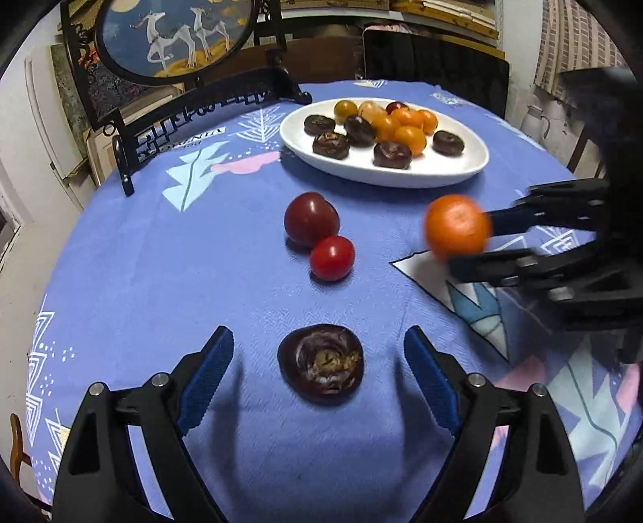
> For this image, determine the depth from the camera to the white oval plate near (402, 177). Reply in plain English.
The distance between the lens and the white oval plate near (402, 177) is 18.3 cm.
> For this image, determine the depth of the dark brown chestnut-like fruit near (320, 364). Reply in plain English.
The distance between the lens and the dark brown chestnut-like fruit near (320, 364) is 11.5 cm.
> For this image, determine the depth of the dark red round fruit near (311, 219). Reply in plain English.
The distance between the lens and the dark red round fruit near (311, 219) is 16.2 cm.
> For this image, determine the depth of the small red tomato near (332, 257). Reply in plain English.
The distance between the lens and the small red tomato near (332, 257) is 15.3 cm.
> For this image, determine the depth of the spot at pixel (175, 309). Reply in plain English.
The distance between the lens and the spot at pixel (175, 309) is 16.1 cm.
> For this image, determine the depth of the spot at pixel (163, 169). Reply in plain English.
The distance between the lens and the spot at pixel (163, 169) is 30.8 cm.
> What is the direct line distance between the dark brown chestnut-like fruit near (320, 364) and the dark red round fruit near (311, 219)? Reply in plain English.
A string stretched from the dark brown chestnut-like fruit near (320, 364) to the dark red round fruit near (311, 219) would measure 9.2 cm.
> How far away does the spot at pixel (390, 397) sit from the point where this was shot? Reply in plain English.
The distance from the camera to the spot at pixel (390, 397) comes out to 11.7 cm.
